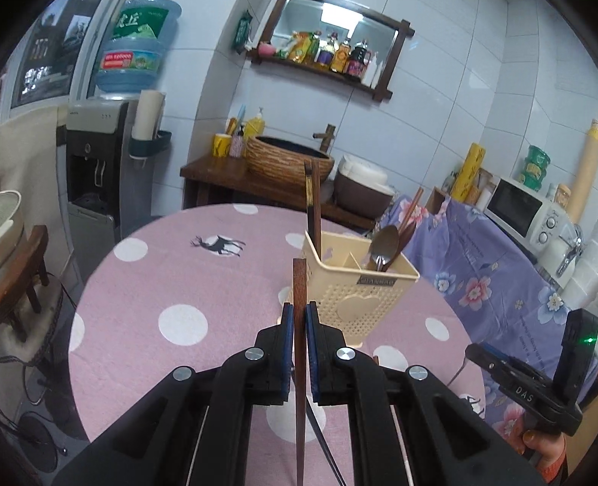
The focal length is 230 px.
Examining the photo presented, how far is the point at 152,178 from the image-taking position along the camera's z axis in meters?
0.851

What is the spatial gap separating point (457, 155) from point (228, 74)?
53.83 inches

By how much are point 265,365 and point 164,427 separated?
41 millimetres

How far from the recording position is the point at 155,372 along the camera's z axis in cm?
20.1

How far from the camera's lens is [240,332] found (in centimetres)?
29.7

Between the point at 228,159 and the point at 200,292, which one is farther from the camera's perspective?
the point at 228,159

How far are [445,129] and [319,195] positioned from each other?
1.338 meters

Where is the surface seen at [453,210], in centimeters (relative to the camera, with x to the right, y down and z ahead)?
(82.0, -17.8, 104.0)

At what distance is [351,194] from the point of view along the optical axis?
822mm

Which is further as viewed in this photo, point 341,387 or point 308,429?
point 308,429

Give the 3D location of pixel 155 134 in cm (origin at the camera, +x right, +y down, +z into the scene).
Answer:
(-47.7, -36.6, 61.0)

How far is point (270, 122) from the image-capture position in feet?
3.634

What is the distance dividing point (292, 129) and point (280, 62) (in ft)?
1.253

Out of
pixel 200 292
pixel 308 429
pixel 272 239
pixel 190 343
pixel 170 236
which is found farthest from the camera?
pixel 272 239

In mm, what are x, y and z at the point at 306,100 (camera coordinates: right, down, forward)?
(40, -740, 1049)

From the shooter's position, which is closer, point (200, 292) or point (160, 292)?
point (160, 292)

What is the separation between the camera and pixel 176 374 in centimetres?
5.8

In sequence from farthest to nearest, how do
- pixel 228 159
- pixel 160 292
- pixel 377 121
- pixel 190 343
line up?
pixel 377 121
pixel 228 159
pixel 160 292
pixel 190 343

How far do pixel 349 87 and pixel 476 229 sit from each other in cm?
94.6

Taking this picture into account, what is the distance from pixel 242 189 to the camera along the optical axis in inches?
32.43

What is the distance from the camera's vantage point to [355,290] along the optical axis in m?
0.245

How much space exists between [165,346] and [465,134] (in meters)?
1.673

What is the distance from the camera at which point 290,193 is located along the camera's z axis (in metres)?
0.839
